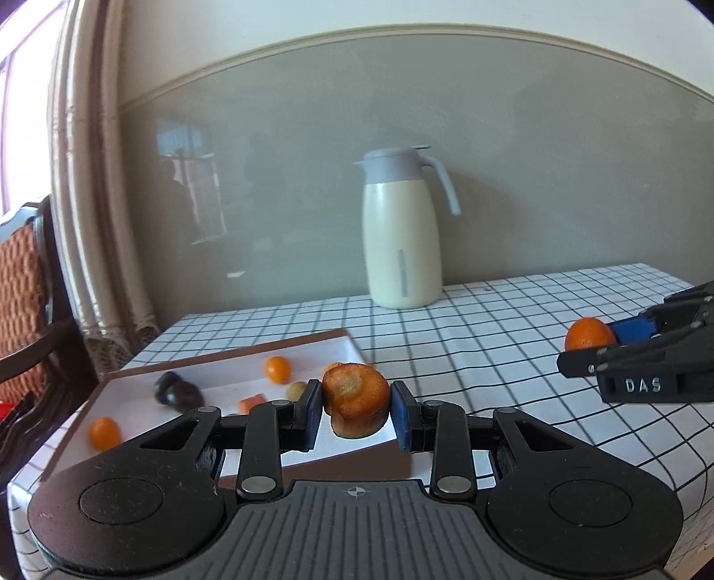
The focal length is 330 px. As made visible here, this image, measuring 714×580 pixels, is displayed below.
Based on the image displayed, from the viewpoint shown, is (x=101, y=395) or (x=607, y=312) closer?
(x=101, y=395)

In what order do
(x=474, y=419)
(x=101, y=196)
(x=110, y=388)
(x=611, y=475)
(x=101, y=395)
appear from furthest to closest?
(x=101, y=196) > (x=110, y=388) > (x=101, y=395) > (x=474, y=419) > (x=611, y=475)

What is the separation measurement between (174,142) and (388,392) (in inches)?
29.76

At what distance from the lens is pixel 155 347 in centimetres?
54.7

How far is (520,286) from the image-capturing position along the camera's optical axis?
0.605 metres

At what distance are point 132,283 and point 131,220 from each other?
6.65 inches

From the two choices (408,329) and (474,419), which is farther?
(408,329)

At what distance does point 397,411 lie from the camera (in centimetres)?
12.3

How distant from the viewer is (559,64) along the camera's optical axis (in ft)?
1.658

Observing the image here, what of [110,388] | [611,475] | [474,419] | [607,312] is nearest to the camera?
[611,475]

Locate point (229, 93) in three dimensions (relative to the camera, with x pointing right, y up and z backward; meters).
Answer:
(-0.276, 0.467, -0.573)

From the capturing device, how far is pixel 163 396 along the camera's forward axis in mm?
333

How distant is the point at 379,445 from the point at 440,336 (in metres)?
0.274

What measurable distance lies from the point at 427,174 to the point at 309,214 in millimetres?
248

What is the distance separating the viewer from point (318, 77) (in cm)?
56.1

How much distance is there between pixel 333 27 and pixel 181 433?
77.6cm

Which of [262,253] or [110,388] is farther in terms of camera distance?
[262,253]

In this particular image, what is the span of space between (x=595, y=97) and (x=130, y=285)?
46.34 inches

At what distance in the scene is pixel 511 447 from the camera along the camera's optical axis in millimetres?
73

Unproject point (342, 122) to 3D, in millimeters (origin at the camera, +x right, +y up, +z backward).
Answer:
(-31, 373, -593)

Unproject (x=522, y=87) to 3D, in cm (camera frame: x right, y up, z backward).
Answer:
(35.8, 48.0, -54.0)

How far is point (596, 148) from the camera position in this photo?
566 mm

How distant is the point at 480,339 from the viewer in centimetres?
43.7
